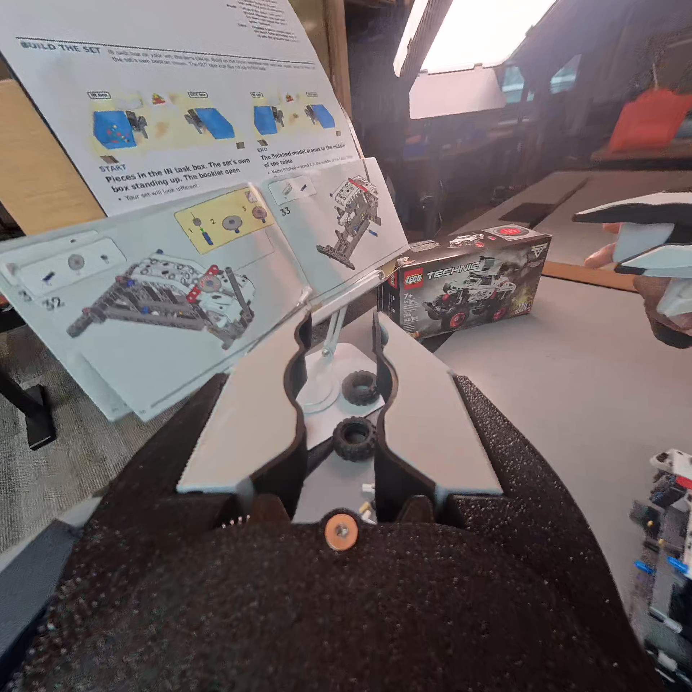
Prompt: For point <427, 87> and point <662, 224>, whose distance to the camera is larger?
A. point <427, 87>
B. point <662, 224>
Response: A

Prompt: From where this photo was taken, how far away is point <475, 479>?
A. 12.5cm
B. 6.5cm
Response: B

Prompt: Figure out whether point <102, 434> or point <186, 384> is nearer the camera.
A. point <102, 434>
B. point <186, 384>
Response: B

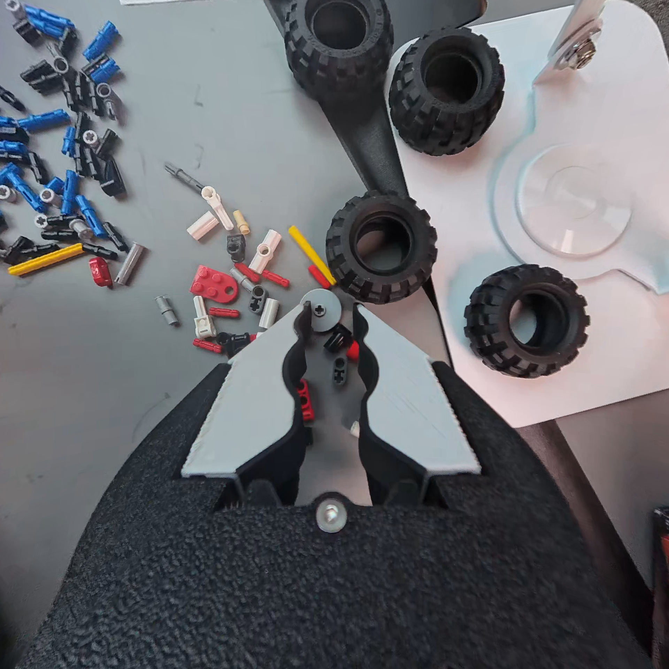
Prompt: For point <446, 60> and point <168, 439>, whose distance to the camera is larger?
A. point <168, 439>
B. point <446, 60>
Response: B

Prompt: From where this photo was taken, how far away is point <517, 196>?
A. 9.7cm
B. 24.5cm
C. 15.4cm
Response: C

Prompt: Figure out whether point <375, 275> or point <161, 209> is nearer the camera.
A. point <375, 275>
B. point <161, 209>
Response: A

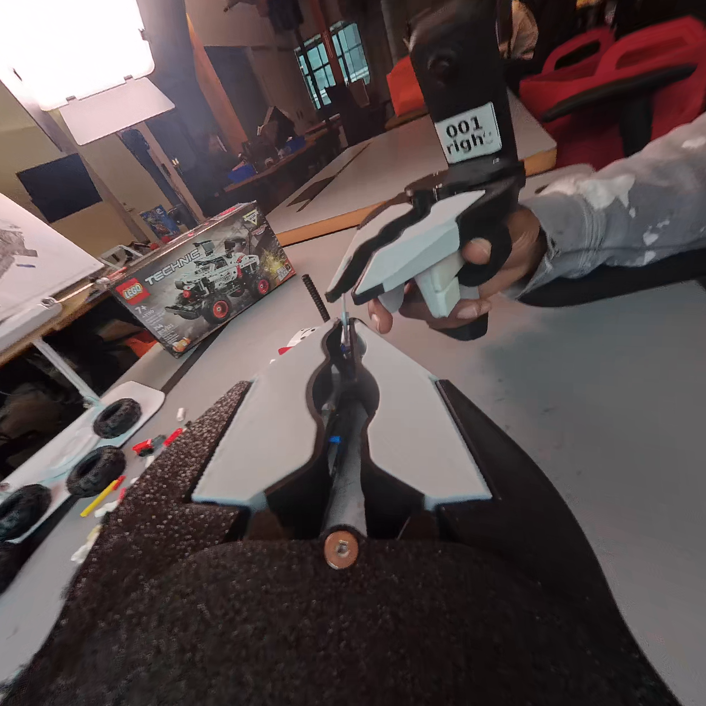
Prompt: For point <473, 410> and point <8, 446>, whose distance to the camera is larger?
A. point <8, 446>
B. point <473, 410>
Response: A

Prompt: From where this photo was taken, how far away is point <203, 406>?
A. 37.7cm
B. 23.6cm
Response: A

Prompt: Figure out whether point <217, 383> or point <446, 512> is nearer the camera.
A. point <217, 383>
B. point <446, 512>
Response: B

